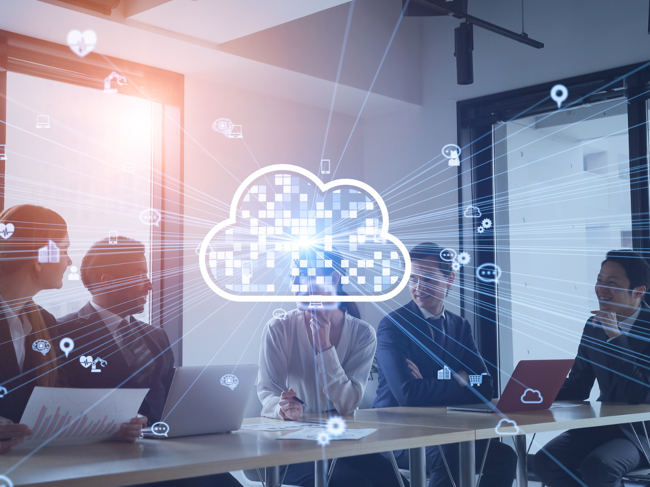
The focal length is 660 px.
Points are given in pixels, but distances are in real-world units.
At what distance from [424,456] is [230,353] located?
2293 millimetres

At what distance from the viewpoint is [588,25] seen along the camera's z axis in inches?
174

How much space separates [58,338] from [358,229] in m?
2.88

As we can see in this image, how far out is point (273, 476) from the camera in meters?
2.42

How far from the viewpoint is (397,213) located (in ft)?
16.9

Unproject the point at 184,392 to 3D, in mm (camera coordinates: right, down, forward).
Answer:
(-456, 484, 2128)

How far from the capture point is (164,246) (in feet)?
13.7

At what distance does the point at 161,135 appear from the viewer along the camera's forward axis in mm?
4212

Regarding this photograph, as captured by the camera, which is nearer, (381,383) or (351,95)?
(381,383)

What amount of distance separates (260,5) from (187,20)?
43 centimetres

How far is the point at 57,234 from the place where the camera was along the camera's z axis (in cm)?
224

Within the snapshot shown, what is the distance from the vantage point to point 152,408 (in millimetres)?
2677

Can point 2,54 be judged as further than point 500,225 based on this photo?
No

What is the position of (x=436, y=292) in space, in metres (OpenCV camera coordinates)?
(0.58, 0.26, 3.45)

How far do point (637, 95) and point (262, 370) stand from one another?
9.76ft

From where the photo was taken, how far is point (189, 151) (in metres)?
4.24

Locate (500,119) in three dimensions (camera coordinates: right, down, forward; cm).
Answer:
(129, -92, 492)

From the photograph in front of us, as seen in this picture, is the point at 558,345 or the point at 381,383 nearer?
the point at 381,383

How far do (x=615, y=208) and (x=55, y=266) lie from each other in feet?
11.6

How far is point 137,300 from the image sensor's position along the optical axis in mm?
2726

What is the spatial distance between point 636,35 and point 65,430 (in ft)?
13.1
